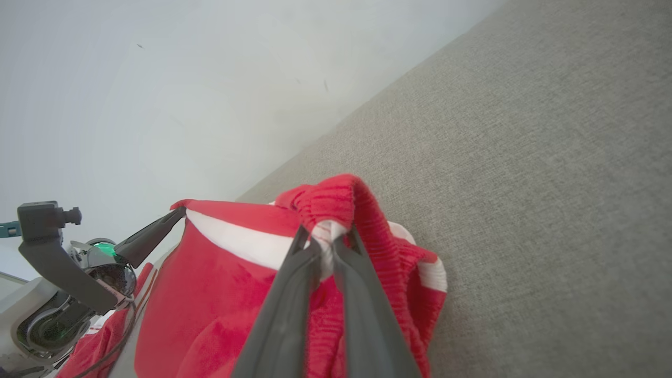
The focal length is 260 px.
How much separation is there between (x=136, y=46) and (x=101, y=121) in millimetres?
178

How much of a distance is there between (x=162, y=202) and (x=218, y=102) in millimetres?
330

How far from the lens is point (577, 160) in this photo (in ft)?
0.369

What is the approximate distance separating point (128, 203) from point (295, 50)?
54.5cm

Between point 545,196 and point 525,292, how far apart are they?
0.044 metres

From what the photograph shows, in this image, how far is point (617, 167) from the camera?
0.102 metres

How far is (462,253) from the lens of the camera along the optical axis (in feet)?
0.404

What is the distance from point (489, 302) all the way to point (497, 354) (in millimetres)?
19

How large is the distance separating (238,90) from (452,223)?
1.340 ft

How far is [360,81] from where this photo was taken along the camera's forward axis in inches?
16.67

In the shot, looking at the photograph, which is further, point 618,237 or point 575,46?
point 575,46

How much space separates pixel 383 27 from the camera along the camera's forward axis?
0.367m

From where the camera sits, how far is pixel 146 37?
1.174 feet

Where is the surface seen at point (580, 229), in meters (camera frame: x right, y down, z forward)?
(0.098, 0.016, 0.100)

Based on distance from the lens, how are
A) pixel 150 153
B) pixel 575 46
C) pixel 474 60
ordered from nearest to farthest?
pixel 575 46, pixel 474 60, pixel 150 153

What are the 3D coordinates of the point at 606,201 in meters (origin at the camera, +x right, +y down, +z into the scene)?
(0.109, 0.005, 0.098)

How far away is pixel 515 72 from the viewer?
0.527 feet

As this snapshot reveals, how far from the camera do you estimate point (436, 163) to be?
16.1cm

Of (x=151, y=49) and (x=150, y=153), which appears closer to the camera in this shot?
(x=151, y=49)

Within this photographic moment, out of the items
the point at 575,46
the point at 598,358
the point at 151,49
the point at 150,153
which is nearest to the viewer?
the point at 598,358

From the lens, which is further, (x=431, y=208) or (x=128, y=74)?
(x=128, y=74)

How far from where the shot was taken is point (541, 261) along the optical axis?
0.103 m

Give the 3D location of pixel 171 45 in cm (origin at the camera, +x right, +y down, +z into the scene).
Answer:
(-24.3, -21.4, 36.9)
